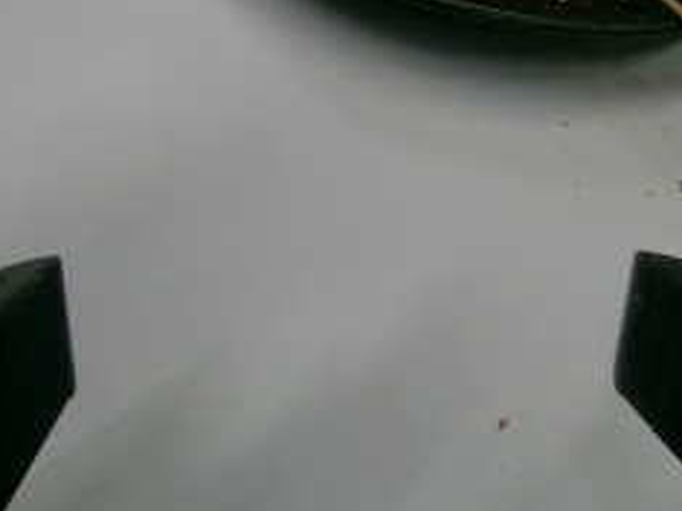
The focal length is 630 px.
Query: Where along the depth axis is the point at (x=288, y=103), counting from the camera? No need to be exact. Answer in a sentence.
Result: From the look of it, the point at (x=288, y=103) is 18 cm from the camera.
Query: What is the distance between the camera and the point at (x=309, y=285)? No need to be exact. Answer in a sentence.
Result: The distance between the lens and the point at (x=309, y=285) is 14 cm.
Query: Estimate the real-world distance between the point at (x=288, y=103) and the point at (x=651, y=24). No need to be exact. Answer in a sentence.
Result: The real-world distance between the point at (x=288, y=103) and the point at (x=651, y=24) is approximately 10 cm.
